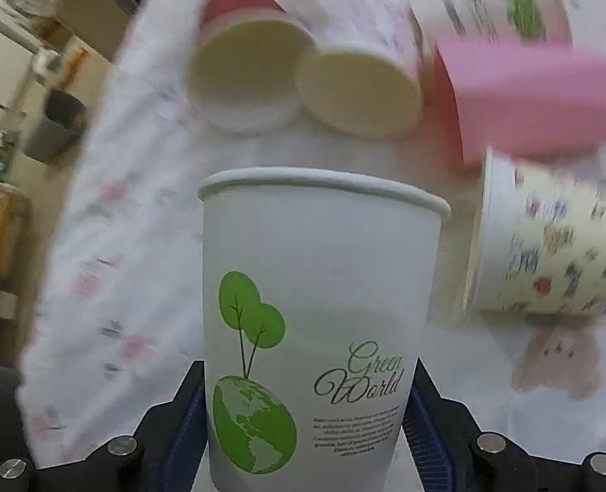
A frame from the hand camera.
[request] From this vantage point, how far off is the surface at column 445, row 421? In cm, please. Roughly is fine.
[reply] 8
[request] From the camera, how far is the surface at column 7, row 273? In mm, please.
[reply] 1291
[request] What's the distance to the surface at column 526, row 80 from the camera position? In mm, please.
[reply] 147
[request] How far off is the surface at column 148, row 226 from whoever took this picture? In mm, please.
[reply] 272
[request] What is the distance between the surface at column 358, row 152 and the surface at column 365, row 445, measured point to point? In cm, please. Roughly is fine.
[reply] 19
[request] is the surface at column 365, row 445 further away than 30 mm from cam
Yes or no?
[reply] yes
